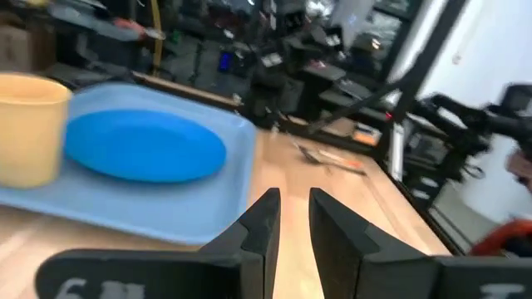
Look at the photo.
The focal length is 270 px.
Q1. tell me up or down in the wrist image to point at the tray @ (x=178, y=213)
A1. down

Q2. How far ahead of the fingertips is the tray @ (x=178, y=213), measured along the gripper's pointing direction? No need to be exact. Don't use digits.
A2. twenty centimetres

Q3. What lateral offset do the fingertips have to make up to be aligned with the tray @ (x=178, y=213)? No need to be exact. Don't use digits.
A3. left thirteen centimetres

